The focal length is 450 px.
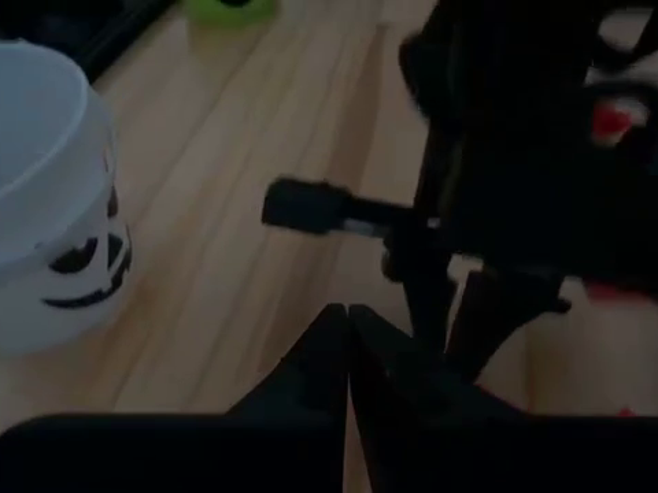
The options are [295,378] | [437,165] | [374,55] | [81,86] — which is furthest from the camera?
[374,55]

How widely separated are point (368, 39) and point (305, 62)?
75 millimetres

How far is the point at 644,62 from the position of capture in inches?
16.48

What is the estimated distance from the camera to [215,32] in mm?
469

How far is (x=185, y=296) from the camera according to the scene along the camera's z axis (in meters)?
0.266

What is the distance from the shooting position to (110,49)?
43.2 cm

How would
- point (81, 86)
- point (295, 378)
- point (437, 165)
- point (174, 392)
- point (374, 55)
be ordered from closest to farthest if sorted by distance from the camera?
point (295, 378) → point (437, 165) → point (81, 86) → point (174, 392) → point (374, 55)

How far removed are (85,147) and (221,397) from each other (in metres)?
0.139

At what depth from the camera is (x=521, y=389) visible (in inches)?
9.10

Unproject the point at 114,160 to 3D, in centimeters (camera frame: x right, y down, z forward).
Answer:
(-11.1, -4.4, 22.6)

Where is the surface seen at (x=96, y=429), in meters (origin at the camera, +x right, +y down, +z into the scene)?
(-0.018, 0.014, 0.034)

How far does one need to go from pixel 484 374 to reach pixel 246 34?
406 millimetres

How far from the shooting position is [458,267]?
27.7 centimetres

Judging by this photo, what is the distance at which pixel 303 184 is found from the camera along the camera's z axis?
185mm

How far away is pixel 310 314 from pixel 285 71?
26.0 cm

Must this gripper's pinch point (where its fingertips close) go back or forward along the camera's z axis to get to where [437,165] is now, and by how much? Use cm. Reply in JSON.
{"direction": "forward", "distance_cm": 7.1}

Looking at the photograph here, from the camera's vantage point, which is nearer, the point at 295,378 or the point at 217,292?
the point at 295,378

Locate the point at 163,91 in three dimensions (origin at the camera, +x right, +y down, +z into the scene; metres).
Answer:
(-0.152, -0.143, 0.401)

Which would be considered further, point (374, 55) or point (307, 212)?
point (374, 55)

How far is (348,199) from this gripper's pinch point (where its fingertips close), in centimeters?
9.0

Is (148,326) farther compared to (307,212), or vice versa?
(148,326)

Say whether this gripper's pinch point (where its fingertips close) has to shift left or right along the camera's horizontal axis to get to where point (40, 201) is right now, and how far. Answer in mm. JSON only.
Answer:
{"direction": "left", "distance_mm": 125}

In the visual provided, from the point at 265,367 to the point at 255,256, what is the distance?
76mm

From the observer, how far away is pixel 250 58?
0.434 meters

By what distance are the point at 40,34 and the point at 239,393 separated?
2.481 m

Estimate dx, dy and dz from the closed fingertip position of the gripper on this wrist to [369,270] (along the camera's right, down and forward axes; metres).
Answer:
(0.019, -0.005, 0.168)

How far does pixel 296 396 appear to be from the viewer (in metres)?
0.062
